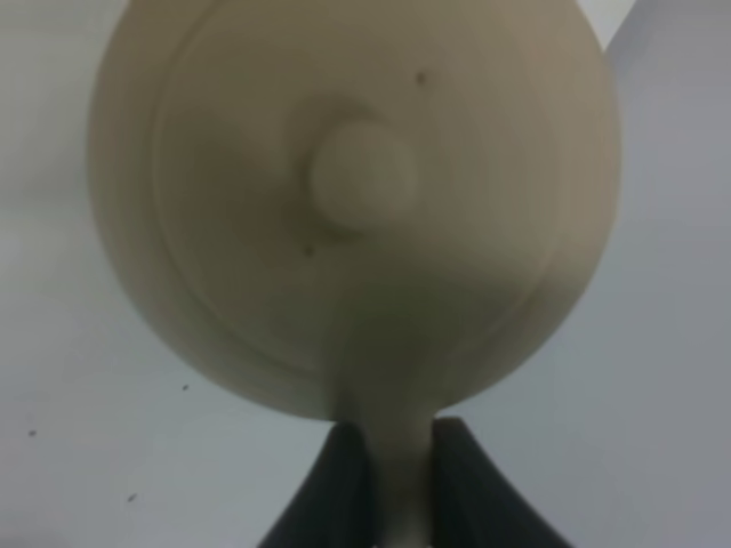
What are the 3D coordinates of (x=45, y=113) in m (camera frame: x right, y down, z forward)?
(-0.082, -0.043, 0.180)

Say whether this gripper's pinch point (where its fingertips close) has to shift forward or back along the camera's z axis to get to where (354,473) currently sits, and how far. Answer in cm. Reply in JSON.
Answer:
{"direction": "back", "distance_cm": 2.3}

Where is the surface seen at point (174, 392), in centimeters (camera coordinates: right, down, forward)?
(-8.3, 5.0, 30.3)

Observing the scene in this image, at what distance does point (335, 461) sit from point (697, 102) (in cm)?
41.1

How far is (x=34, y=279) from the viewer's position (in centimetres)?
21.1

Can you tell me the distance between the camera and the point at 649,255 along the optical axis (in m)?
0.443

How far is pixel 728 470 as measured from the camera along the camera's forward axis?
1.467 feet

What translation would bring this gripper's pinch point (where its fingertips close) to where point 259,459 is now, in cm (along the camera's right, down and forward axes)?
(-6.6, 7.7, 29.0)

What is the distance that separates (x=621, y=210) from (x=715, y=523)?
0.211 meters

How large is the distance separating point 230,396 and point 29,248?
0.511ft

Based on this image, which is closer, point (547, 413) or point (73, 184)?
point (73, 184)

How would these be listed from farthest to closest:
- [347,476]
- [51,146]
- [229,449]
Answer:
[229,449], [51,146], [347,476]

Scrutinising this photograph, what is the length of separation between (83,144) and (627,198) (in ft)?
1.153

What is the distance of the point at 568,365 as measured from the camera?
46.1 cm

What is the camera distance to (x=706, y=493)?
1.474 feet

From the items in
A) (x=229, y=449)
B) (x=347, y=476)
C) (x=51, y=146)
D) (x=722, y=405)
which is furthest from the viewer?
(x=722, y=405)

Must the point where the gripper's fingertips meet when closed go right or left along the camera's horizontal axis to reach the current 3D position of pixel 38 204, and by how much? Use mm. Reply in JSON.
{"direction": "left", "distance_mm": 96}

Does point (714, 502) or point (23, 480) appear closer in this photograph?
point (23, 480)

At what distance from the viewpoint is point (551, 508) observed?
46.6cm

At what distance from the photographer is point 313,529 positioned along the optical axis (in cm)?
8.3

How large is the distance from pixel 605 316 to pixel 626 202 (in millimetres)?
75

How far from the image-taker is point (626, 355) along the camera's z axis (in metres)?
0.450

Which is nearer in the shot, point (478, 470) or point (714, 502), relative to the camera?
point (478, 470)

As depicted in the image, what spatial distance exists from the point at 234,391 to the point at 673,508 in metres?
0.303

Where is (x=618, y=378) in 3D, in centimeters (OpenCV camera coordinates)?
(16.6, 6.5, 45.1)

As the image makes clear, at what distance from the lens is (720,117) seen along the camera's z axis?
1.396 ft

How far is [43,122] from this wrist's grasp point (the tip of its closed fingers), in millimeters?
129
